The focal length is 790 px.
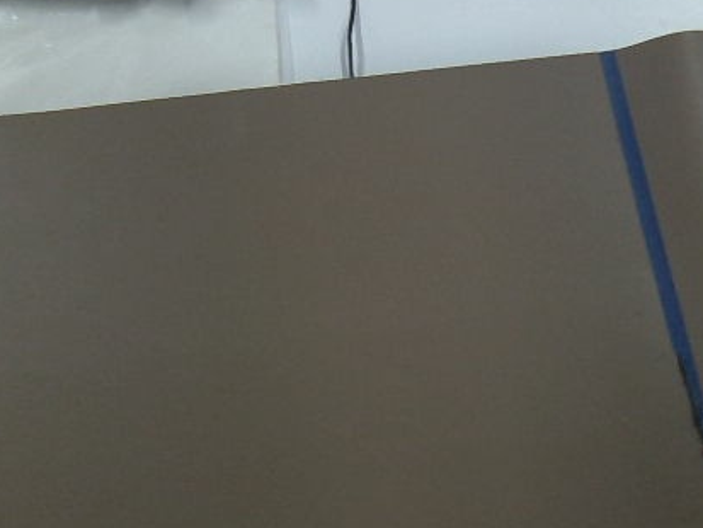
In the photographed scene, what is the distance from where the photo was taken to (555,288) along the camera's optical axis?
445mm

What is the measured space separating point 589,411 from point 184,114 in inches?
11.83

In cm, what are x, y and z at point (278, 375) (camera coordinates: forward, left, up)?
(44.1, 4.1, -6.2)

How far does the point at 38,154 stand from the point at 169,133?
0.08m

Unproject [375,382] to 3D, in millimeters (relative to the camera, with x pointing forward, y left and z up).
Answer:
(435, -13, -65)

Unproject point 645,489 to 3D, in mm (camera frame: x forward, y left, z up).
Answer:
(402, -154, -118)

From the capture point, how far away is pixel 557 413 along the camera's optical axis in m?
0.42

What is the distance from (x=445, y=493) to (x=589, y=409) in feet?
0.30

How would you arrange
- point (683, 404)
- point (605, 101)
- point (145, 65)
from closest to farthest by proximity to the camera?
point (683, 404)
point (605, 101)
point (145, 65)

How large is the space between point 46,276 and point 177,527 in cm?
16.6

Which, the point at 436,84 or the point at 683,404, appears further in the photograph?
the point at 436,84

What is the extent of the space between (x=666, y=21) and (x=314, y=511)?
0.47 meters

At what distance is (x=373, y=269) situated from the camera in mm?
458

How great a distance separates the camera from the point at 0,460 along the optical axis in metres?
0.44

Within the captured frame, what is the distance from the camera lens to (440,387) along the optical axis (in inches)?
16.95

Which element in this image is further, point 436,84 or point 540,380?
point 436,84

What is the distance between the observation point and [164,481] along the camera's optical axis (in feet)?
1.39

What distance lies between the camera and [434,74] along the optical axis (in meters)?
0.50

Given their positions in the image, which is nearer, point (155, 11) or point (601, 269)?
point (601, 269)

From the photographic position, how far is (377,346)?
442 millimetres

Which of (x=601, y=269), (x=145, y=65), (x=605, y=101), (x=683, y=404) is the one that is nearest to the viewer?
(x=683, y=404)

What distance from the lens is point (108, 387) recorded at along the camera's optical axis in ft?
1.46

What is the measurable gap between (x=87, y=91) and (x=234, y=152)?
0.20m
